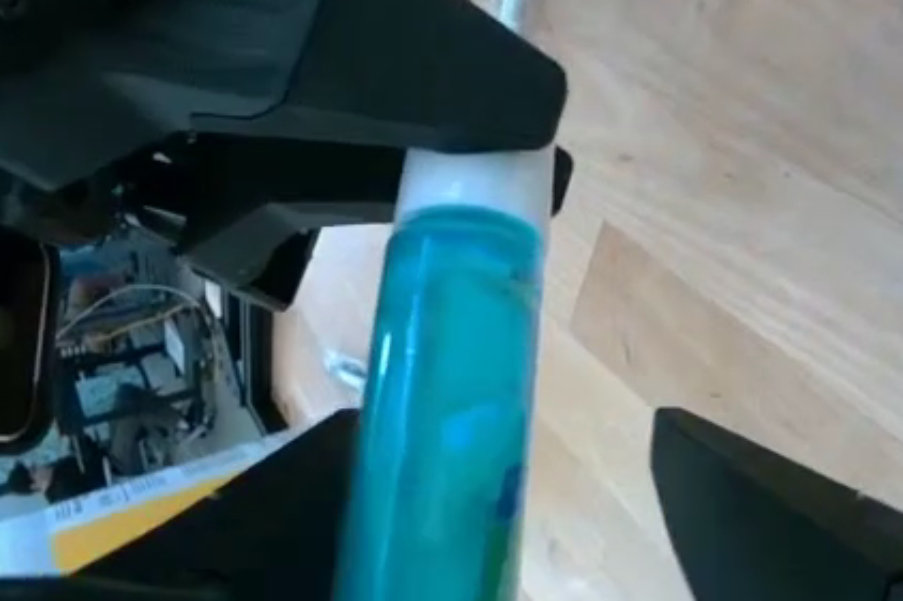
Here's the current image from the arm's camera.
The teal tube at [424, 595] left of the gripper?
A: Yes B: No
A: Yes
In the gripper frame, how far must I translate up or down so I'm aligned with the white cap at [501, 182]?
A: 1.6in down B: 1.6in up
B: 1.6in up
